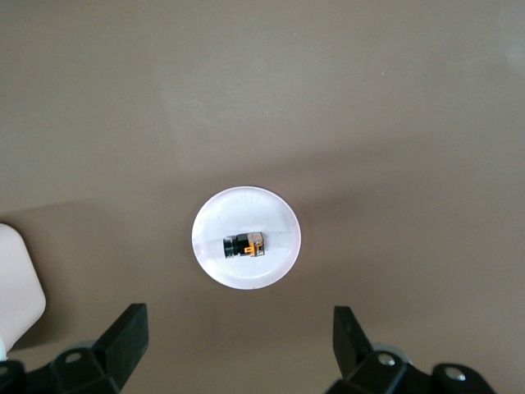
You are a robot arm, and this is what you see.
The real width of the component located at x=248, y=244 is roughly 3.5 centimetres.
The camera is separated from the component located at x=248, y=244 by 52.4 centimetres.
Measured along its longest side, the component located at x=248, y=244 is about 6.5 centimetres.
